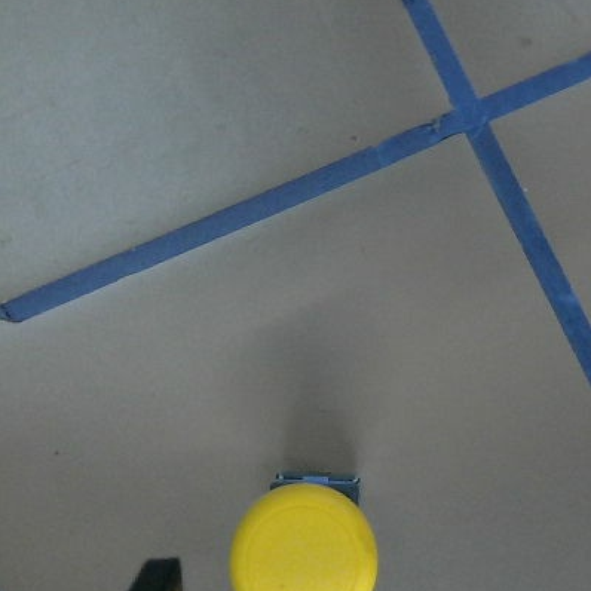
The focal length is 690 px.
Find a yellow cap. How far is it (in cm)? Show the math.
Pixel: (303, 565)
Edges: (230, 560), (376, 560)
Apparent size = 376 - 230 = 146 px
True size ≈ 3.8 cm
Distance from the camera = focal length · true size / apparent size = 690 · 3.8 / 146 = 18.0 cm
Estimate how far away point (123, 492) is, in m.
0.258
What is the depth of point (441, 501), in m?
0.252
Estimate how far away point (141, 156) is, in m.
0.277
